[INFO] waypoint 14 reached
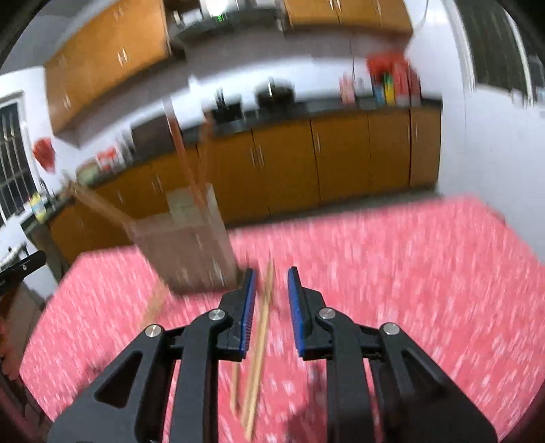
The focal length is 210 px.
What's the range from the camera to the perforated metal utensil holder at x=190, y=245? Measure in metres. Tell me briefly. Approximately 0.25 m.
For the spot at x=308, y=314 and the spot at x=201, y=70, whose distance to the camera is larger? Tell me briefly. It's the spot at x=201, y=70.
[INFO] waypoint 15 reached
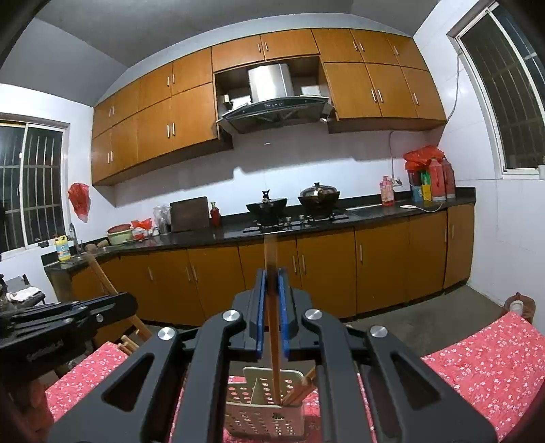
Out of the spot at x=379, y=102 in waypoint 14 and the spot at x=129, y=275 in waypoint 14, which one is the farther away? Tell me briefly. The more distant is the spot at x=379, y=102 in waypoint 14.
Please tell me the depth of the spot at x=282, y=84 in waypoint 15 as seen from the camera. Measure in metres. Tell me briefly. Estimated at 1.42 m.
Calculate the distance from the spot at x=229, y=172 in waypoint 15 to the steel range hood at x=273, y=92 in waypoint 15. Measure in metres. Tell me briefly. My estimate is 0.81 m.
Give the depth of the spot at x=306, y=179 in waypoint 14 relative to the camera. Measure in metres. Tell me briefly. It's 1.42 m away.
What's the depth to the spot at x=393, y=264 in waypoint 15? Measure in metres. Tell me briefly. The spot at x=393, y=264 in waypoint 15 sits about 1.26 m away.
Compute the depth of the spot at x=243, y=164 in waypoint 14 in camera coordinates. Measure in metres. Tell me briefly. Roughly 1.33 m from the viewpoint.
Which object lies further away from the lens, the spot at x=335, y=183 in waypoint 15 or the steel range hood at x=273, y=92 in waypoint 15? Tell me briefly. The spot at x=335, y=183 in waypoint 15.
